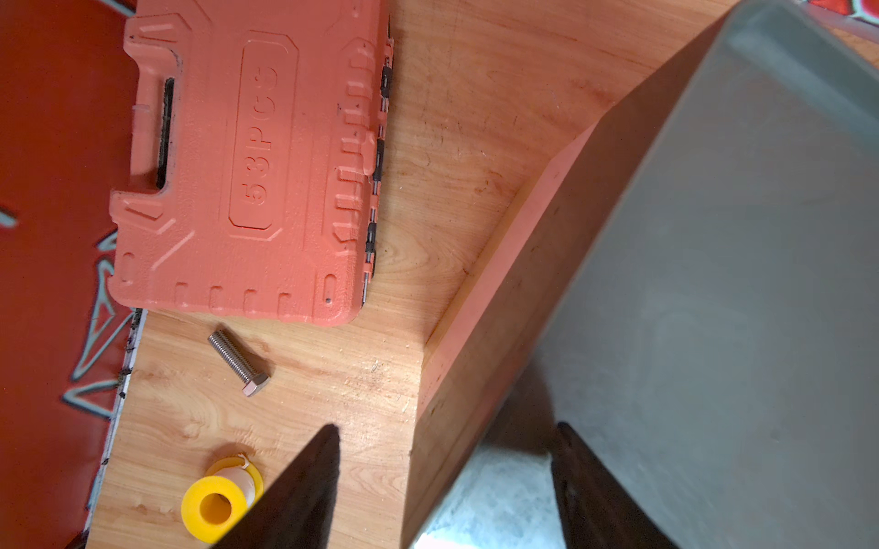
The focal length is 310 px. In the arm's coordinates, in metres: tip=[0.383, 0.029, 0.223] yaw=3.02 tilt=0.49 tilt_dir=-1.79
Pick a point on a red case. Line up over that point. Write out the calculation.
Red case: pixel (263, 86)
Where the gripper would land: (434, 333)
Offset right in the image: about -0.130 m
Offset up in the image: about 0.184 m
Image right, in the arm's axes = (cos(yaw), sin(yaw)) = (cos(3.02), sin(3.02)) = (-0.993, 0.121)
Image up, in the arm's axes = (-sin(yaw), cos(yaw)) = (-0.121, -0.993)
Move = offset right * image right + offset up * image up = -0.130 * (-0.993, 0.121) + 0.184 * (-0.121, -0.993) = (0.107, -0.198) m
Goal = tip + move = (0.383, 0.029) + (0.107, -0.198) = (0.490, -0.169) m
Length of the move = sqrt(0.107^2 + (-0.198)^2) = 0.225 m
Lined up to begin with (within 0.02 m)? 0.225 >= 0.02, so no
